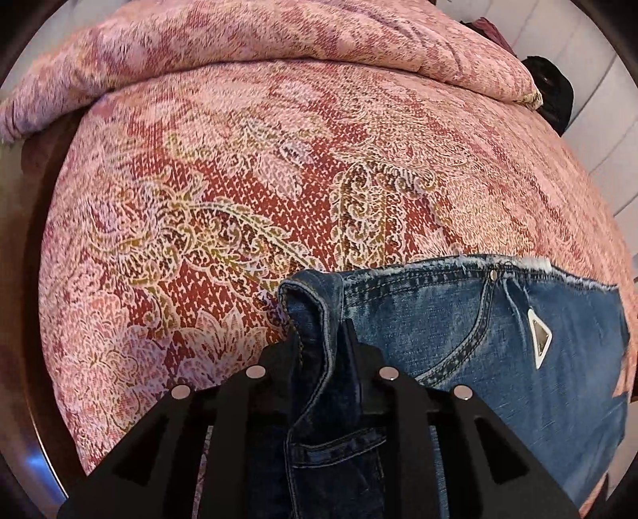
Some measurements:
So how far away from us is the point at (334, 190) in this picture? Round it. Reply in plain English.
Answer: The camera is 15 centimetres from the point at (334, 190).
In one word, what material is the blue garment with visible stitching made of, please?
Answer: Denim
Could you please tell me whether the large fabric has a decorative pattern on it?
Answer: Yes, the large fabric has a decorative pattern.
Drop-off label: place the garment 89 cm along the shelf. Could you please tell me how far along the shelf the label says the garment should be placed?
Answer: 89 cm
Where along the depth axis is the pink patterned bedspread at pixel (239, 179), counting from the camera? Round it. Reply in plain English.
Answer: I'd estimate 14 centimetres.
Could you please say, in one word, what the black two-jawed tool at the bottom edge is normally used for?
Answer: Gripping
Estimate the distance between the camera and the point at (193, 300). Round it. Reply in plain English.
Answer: 10 centimetres or so.
